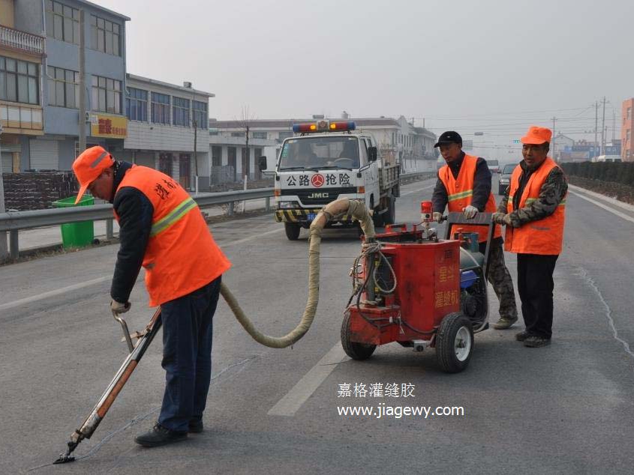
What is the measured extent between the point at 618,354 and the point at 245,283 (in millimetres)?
5358

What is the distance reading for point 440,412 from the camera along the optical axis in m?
5.10

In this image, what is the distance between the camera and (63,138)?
41686mm

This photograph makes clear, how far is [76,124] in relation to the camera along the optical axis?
4206 centimetres

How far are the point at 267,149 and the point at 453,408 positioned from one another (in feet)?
193

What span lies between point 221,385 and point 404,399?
1.38 m

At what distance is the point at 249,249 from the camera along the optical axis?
14712mm

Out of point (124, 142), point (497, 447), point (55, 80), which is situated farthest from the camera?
point (124, 142)

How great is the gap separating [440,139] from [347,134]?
967 centimetres

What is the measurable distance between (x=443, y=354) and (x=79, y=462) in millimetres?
2735

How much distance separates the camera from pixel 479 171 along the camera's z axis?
730 cm

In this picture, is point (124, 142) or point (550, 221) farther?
point (124, 142)

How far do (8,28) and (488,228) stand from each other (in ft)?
114

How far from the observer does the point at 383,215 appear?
19.8 m

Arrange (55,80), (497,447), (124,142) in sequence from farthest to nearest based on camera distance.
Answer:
(124,142), (55,80), (497,447)

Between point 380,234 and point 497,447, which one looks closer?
point 497,447

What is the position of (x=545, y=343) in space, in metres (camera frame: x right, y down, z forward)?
(2.01, 0.94, 6.87)

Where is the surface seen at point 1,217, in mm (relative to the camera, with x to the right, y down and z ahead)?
(-5148, -324, 12762)

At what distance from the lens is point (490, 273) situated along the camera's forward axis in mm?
7555

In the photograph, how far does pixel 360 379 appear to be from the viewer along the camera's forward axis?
5.87 metres

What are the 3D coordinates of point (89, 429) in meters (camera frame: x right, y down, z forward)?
(-1.26, 1.07, 4.34)

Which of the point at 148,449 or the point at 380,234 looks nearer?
the point at 148,449

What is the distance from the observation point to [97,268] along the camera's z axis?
40.1 ft
